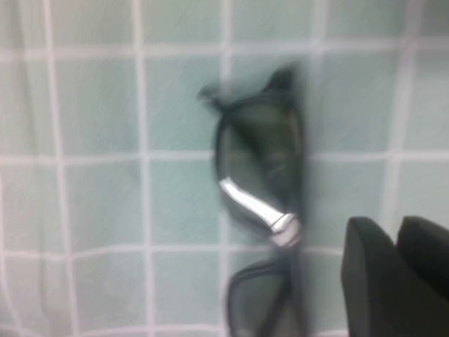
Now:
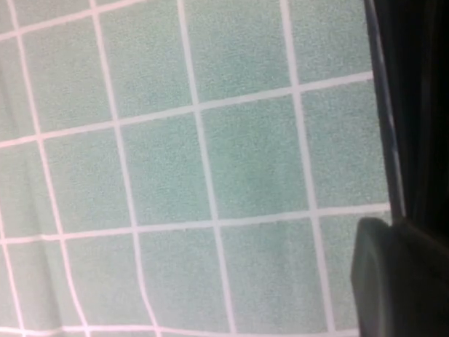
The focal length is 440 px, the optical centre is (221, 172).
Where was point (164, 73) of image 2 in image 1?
out of view
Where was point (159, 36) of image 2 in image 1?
out of view
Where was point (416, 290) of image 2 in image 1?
on the gripper
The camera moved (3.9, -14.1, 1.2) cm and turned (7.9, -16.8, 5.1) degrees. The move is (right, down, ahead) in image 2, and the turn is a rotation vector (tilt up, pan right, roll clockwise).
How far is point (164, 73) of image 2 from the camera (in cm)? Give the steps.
Match in image 1: out of view, so can't triangulate
Depth ≈ 19.2 cm
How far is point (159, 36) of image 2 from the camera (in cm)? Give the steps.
Match in image 1: out of view, so can't triangulate
Depth ≈ 19.0 cm
